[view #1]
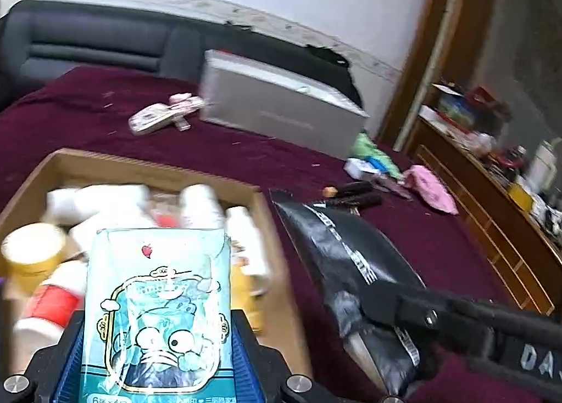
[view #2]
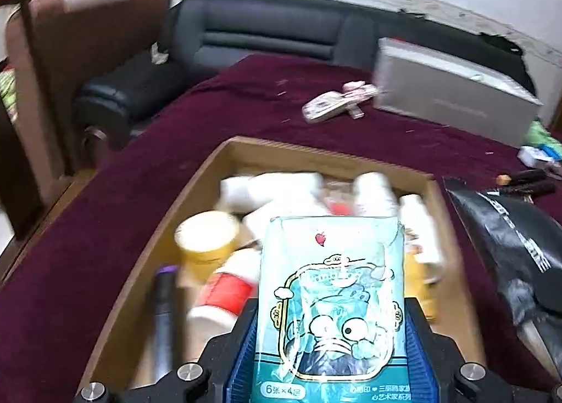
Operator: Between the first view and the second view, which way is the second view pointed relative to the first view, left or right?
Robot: left
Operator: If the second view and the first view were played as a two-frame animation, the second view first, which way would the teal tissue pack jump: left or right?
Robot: left
